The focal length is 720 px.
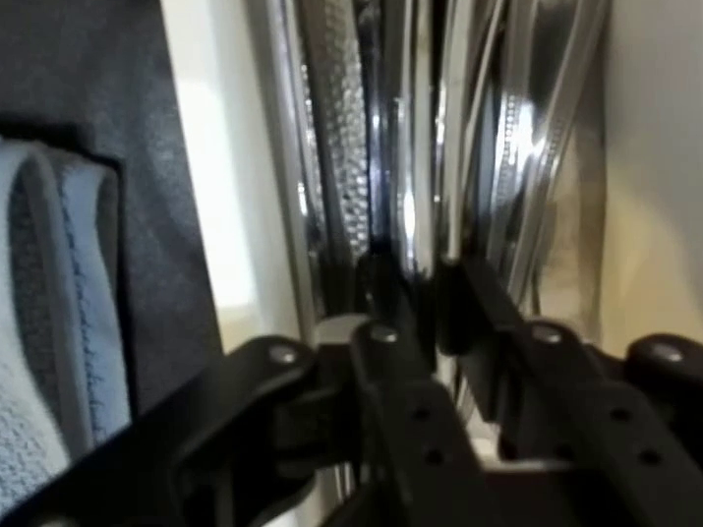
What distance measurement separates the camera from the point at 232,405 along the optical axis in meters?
0.106

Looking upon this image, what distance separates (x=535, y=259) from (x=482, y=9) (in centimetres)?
5.9

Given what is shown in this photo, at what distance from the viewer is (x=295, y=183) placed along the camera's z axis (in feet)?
0.522

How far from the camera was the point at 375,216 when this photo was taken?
0.537 ft

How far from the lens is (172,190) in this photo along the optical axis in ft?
0.585

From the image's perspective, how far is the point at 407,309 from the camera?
0.140 metres

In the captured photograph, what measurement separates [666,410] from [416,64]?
0.083 meters

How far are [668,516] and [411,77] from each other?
10.3 cm

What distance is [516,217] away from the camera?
17.1 centimetres

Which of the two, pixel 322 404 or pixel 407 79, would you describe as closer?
pixel 322 404

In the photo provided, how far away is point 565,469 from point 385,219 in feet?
0.255

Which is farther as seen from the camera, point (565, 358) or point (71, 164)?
point (71, 164)

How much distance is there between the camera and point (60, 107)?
0.564ft

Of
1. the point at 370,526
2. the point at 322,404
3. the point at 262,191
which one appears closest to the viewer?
the point at 370,526

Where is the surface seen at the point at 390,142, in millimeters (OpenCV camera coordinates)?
(8, -27, 159)

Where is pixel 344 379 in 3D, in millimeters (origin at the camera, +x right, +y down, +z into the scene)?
(-1, 20, 125)

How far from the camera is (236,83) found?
5.27 inches

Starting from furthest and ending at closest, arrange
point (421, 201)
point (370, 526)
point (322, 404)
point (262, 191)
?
1. point (421, 201)
2. point (262, 191)
3. point (322, 404)
4. point (370, 526)

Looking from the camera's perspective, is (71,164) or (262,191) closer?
(262,191)

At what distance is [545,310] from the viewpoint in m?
0.183

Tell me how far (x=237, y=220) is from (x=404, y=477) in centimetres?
6.5

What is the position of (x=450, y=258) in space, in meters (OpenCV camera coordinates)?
(0.023, -0.001, 0.170)

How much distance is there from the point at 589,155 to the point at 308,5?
2.95 inches
